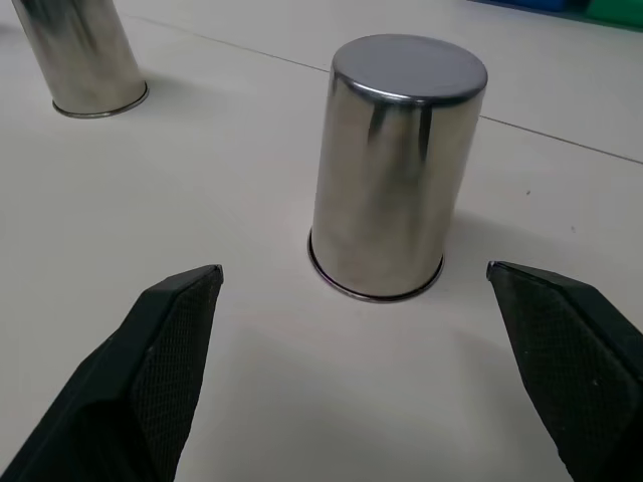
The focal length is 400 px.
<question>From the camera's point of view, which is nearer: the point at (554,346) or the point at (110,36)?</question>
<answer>the point at (554,346)</answer>
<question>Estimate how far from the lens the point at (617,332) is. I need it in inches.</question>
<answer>2.6 inches</answer>
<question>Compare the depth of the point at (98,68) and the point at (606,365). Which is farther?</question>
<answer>the point at (98,68)</answer>
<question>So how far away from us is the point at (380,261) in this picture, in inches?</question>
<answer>5.7 inches</answer>
